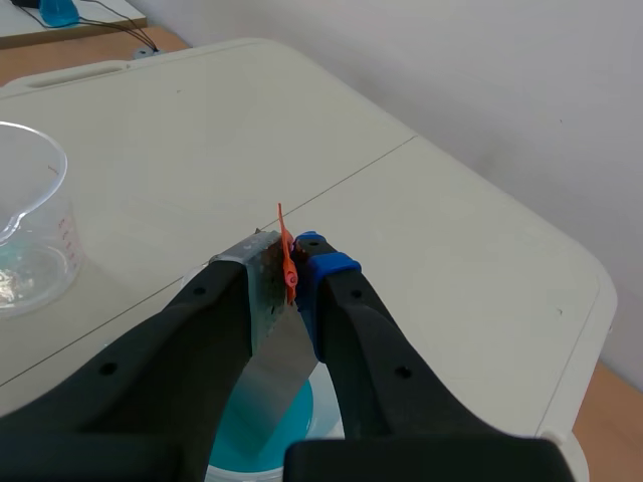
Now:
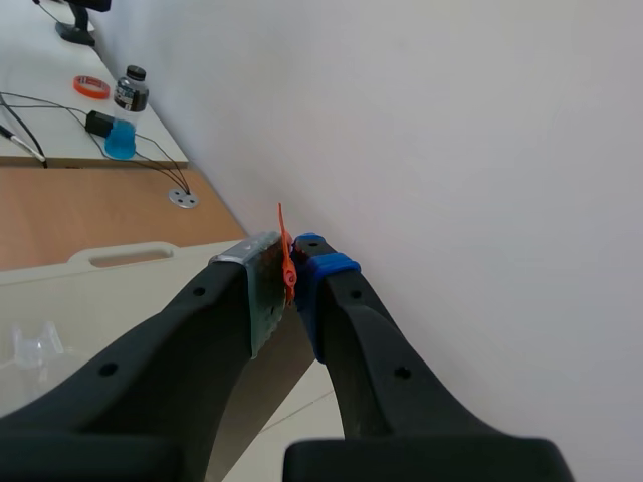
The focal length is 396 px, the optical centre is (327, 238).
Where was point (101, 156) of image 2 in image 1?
[42, 28]
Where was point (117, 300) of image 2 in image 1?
[73, 118]
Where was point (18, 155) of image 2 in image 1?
out of view
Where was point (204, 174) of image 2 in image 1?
[169, 26]
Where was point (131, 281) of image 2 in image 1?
[85, 98]
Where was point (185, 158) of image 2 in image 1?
[141, 14]
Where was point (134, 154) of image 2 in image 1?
[79, 19]
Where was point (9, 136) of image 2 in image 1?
out of view
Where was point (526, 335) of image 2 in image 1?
[589, 60]
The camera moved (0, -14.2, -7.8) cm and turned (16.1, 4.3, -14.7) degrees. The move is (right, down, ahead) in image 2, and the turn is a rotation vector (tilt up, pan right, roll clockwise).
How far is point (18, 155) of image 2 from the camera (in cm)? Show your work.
In image 1: out of view, so can't triangulate
Depth by eye: about 80.9 cm
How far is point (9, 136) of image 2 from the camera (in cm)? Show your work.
In image 1: out of view, so can't triangulate
Depth by eye: about 82.9 cm
